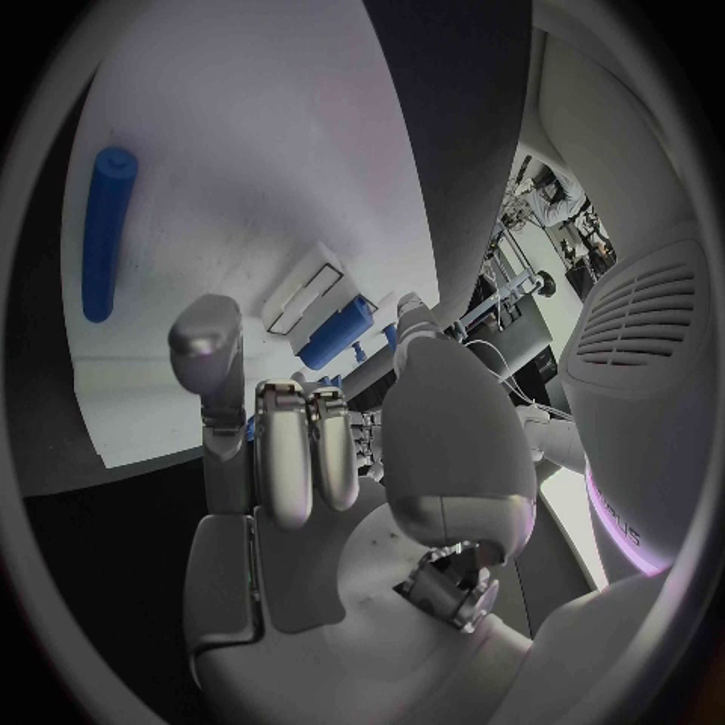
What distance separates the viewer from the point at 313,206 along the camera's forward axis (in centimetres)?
8.5

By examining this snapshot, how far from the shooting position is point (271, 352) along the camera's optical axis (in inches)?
6.83

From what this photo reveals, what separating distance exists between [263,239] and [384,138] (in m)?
0.069

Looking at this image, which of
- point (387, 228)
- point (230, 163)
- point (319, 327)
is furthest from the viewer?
point (319, 327)

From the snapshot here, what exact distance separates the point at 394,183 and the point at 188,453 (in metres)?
0.422

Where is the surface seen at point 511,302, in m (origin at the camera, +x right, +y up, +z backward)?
(1.104, 0.338, -1.191)

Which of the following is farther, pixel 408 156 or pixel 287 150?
pixel 408 156

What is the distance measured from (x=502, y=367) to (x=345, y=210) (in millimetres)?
1529

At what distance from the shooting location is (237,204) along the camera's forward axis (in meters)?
0.064

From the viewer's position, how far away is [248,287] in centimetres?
10.3

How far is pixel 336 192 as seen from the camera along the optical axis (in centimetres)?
8.5

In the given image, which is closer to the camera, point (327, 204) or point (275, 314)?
point (327, 204)

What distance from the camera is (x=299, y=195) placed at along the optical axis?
7.7cm

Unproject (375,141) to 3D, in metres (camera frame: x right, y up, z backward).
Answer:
(0.008, 0.080, -0.071)

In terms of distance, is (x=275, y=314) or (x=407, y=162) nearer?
(x=407, y=162)

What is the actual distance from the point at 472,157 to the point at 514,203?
2.644 meters

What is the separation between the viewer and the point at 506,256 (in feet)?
6.771

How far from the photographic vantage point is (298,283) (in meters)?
0.111

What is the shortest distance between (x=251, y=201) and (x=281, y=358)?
14.1cm

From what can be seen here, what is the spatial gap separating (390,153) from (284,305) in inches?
3.54

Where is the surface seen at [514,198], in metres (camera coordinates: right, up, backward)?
(1.735, 1.449, -1.571)

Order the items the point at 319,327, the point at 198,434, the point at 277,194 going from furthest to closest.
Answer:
1. the point at 198,434
2. the point at 319,327
3. the point at 277,194

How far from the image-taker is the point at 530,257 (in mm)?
2043
